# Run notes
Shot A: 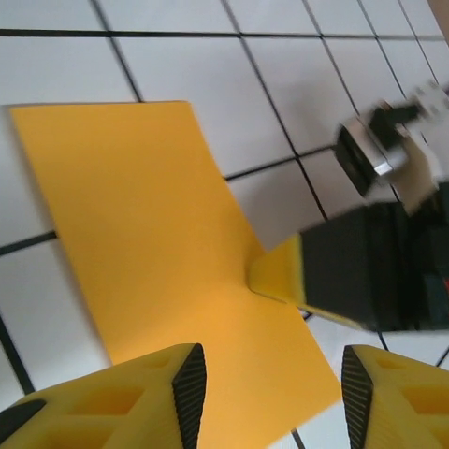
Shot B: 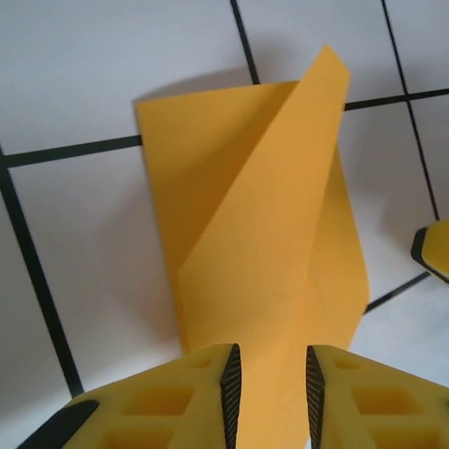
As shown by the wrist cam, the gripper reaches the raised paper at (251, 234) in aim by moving up.
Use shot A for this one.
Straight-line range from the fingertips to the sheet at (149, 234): 11.9 centimetres.
